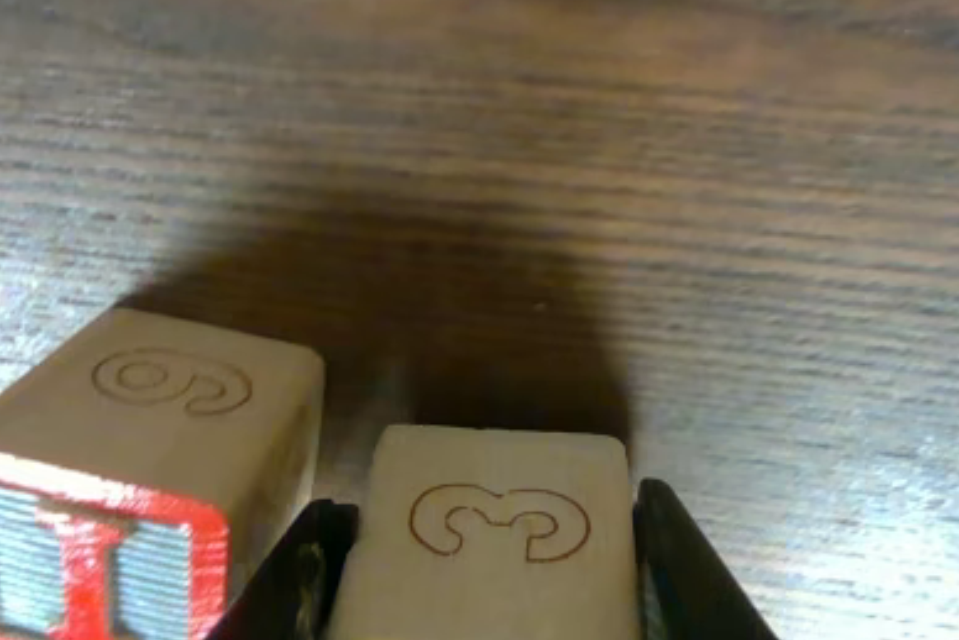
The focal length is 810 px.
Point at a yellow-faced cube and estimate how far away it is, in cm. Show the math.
Pixel: (488, 611)
Endpoints: (347, 563), (633, 563)
Apparent size = 633 - 347 = 286 px
Real size ≈ 2.9 cm
Distance from the camera = focal length · real size / apparent size = 810 · 2.9 / 286 = 8.2 cm
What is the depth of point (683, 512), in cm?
8.8
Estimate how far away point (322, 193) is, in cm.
9.4
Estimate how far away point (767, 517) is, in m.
0.102
